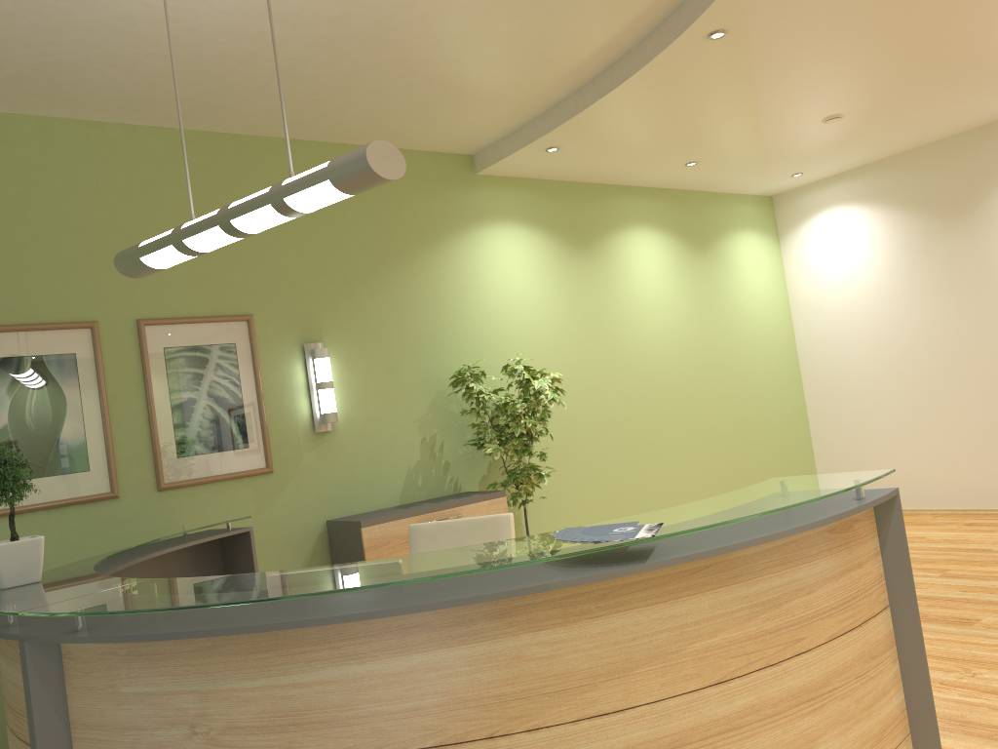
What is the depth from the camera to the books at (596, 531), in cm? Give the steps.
Opposite edges: (554, 537), (637, 530)
True size across the line of sight ≈ 22.2 cm
Size in pixels = √((637 - 554)² + (537 - 530)²) = 83 px
Focal length ≈ 860 px
Depth = focal length · true size / size in pixels = 860 · 22.2 / 83 = 230.0 cm
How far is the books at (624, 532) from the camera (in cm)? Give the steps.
Opposite edges: (602, 525), (662, 522)
True size across the line of sight ≈ 15.3 cm
Size in pixels = √((662 - 602)² + (525 - 522)²) = 60 px
Depth = focal length · true size / size in pixels = 860 · 15.3 / 60 = 219.3 cm
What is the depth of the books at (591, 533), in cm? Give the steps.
Opposite edges: (554, 538), (635, 530)
True size across the line of sight ≈ 21.3 cm
Size in pixels = √((635 - 554)² + (538 - 530)²) = 81 px
Depth = focal length · true size / size in pixels = 860 · 21.3 / 81 = 226.1 cm
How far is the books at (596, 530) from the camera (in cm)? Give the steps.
Opposite edges: (554, 537), (637, 530)
True size across the line of sight ≈ 22.4 cm
Size in pixels = √((637 - 554)² + (537 - 530)²) = 83 px
Depth = focal length · true size / size in pixels = 860 · 22.4 / 83 = 232.1 cm
